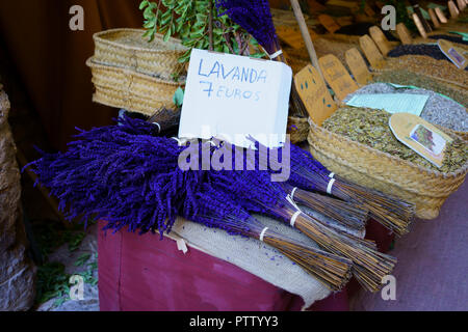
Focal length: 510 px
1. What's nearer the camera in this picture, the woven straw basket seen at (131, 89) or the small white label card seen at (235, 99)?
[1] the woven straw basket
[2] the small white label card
[2] the small white label card
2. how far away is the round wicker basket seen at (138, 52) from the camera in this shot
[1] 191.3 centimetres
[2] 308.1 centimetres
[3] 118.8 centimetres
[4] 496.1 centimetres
[3] 118.8 centimetres
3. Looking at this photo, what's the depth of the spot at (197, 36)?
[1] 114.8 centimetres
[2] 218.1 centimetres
[1] 114.8 centimetres
